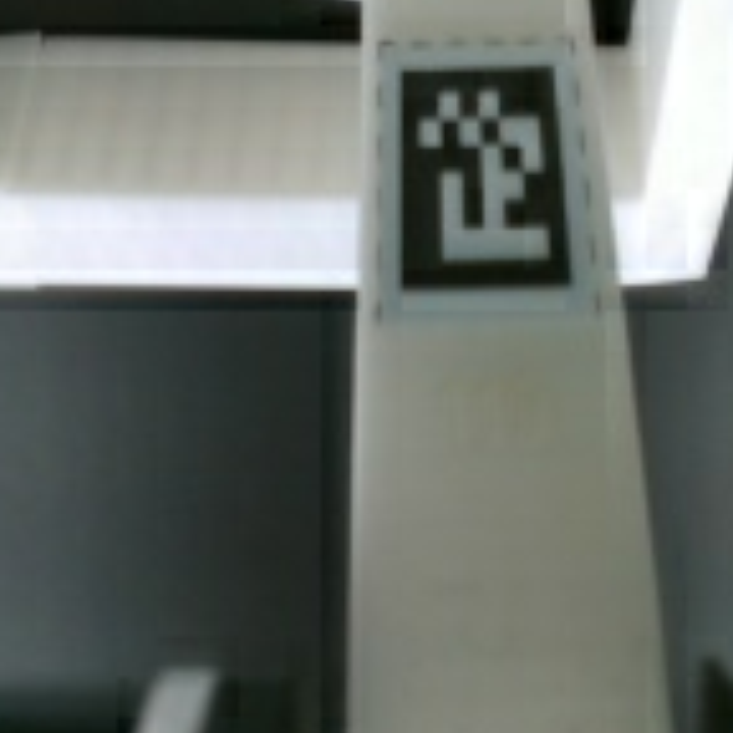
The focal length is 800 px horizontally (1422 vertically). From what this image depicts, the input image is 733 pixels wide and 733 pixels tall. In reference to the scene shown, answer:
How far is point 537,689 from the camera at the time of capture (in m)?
0.068

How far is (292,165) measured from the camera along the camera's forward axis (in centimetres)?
19.8

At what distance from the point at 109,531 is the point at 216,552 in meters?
0.043

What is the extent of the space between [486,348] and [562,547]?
0.058 feet

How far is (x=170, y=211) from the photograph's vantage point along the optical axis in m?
0.200

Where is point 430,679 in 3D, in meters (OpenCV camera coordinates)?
(0.005, 0.015, 0.068)

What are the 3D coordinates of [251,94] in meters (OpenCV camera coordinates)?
(-0.029, -0.039, 0.206)

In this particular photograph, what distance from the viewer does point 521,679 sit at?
69mm

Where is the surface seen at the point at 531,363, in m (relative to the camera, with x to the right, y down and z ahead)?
(0.019, 0.000, 0.091)

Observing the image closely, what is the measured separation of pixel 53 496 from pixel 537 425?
0.941 feet

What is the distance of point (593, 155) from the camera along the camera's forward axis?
100 millimetres

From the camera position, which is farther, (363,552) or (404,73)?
(404,73)

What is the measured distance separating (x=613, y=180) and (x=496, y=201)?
0.102m

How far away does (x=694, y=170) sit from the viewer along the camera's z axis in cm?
18.0

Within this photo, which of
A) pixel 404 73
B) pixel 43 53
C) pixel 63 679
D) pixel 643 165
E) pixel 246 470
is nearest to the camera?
pixel 404 73

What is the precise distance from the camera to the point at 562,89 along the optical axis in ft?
0.341

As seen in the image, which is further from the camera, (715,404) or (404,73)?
(715,404)

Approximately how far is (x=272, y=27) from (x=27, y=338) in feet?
0.409

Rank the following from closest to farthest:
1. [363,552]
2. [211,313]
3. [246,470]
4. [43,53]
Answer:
[363,552], [43,53], [211,313], [246,470]

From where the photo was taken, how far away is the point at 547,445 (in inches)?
3.45

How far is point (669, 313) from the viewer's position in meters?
0.256

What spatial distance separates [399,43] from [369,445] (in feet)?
0.115

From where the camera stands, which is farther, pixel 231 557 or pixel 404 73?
pixel 231 557
